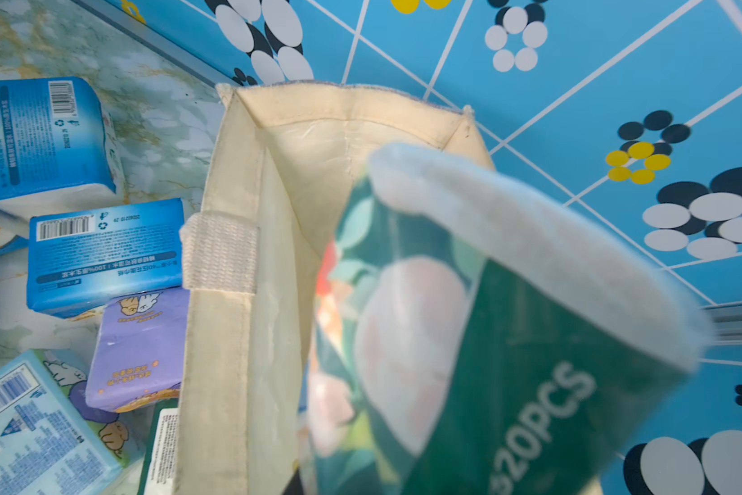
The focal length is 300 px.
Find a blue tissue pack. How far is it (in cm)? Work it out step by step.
Position in the image: (101, 255)
Edge pixels: (99, 209), (111, 298)
Apparent span = sqrt((111 - 99)^2 + (298 - 209)^2) = 90 px
Real span ≈ 9.0 cm
Distance = focal length * real span / apparent span = 300 * 9.0 / 90 = 30.0 cm
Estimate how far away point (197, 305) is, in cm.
14.9
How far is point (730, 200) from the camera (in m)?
0.316
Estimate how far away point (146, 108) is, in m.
0.413
